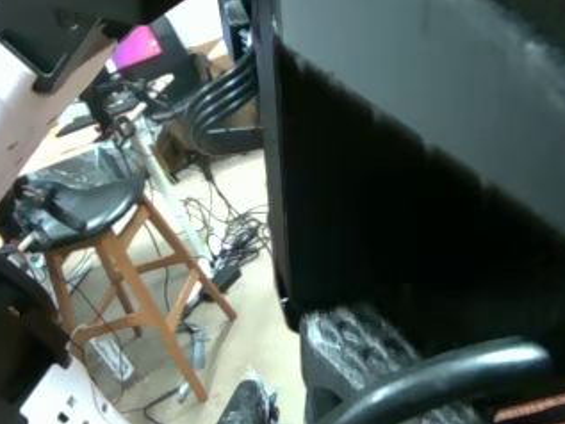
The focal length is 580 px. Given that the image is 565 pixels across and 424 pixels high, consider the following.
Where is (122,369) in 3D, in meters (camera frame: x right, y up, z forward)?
(-0.600, -0.590, 2.192)

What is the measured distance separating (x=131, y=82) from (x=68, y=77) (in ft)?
7.993

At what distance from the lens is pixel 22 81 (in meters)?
0.182

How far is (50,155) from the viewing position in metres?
2.264

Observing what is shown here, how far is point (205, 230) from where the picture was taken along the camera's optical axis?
10.462 ft

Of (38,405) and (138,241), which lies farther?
(138,241)

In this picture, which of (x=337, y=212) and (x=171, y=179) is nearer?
(x=337, y=212)

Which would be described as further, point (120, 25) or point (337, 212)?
point (120, 25)

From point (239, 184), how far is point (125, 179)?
5.194ft

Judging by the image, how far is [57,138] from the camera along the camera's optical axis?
2.440 m

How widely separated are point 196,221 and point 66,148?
1.121 m

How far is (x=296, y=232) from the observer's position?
0.085 m

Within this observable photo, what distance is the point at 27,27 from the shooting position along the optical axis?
0.167 m

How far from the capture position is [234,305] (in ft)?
8.368

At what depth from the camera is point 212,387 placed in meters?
2.126

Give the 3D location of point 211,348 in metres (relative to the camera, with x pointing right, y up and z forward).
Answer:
(-0.285, -0.546, 2.342)

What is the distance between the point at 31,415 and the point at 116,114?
2116 mm
